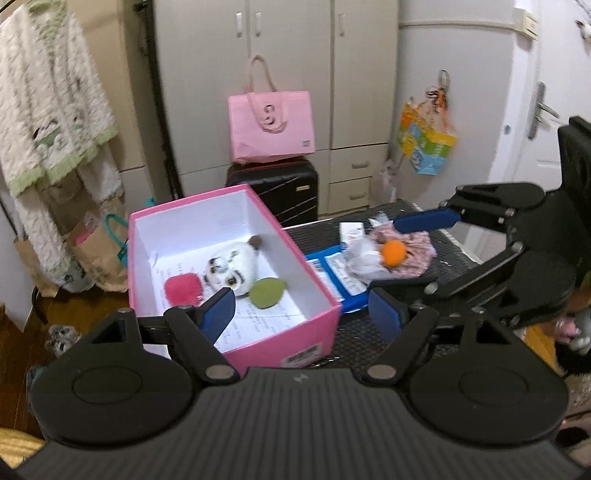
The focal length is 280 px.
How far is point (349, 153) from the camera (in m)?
1.303
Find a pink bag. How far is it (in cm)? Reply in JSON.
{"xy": [272, 125], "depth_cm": 97.7}
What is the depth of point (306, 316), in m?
0.352
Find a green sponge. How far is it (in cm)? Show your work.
Position in the image: (265, 294)
Edges: (258, 308), (273, 278)
Size in pixels = √((273 - 258)² + (308 - 278)²) = 34 px
Actual size ≈ 4.8 cm
Distance = focal length · actual size / size in pixels = 280 · 4.8 / 34 = 39.5 cm
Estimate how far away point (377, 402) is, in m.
0.047
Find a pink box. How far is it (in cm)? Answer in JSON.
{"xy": [175, 237], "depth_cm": 43.9}
